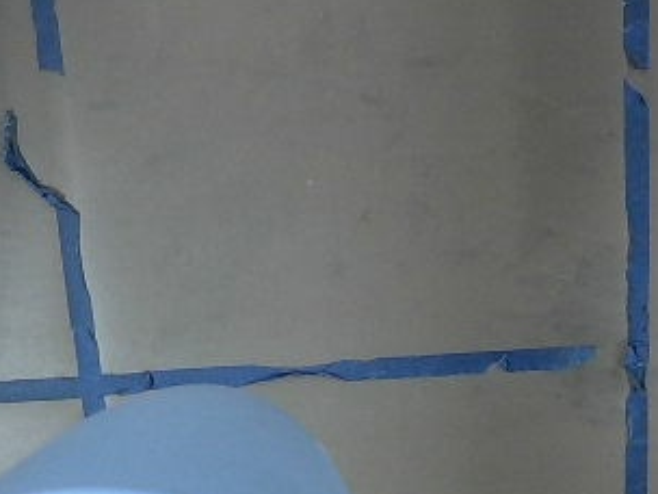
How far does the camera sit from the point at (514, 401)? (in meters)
0.429 meters.
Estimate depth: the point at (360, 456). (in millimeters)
433 millimeters.
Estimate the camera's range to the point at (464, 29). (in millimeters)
405 millimeters.
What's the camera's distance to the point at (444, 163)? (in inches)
16.3 inches.
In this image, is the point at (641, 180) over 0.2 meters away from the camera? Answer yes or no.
Yes.
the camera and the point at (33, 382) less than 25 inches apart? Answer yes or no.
Yes.
